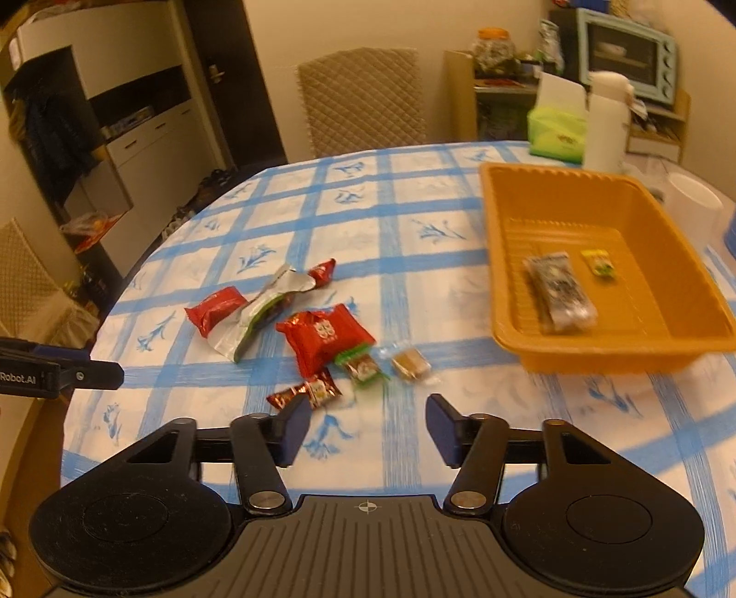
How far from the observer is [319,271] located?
33.4cm

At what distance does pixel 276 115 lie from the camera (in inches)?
49.08

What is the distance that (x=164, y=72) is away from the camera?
1942 mm

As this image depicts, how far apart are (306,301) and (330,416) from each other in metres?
0.133

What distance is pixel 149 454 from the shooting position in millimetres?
68

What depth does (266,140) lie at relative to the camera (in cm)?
275.2

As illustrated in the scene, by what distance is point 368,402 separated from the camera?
24.9 cm

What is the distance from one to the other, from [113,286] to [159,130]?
1.221 metres

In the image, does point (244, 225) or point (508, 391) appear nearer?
point (508, 391)

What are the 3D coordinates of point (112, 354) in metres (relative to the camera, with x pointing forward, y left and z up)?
(0.338, 0.315, -0.045)

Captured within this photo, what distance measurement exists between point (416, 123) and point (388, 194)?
807 mm

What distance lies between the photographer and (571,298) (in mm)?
253

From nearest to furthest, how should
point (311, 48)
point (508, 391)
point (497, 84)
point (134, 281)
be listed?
point (508, 391)
point (134, 281)
point (497, 84)
point (311, 48)

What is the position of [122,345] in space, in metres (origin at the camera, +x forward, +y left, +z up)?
(0.347, 0.304, -0.034)

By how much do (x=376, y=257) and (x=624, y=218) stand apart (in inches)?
12.33

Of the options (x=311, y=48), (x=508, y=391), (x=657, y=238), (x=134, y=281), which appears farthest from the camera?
(x=311, y=48)

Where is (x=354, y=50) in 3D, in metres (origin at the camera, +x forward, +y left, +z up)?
(0.912, 0.045, 0.911)

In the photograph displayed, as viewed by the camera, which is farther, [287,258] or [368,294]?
[287,258]

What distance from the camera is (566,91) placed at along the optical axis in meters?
0.425

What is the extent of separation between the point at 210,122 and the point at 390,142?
232.5 cm

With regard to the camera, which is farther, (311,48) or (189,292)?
(311,48)

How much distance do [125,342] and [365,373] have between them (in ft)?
1.035

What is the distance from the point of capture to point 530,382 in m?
0.235
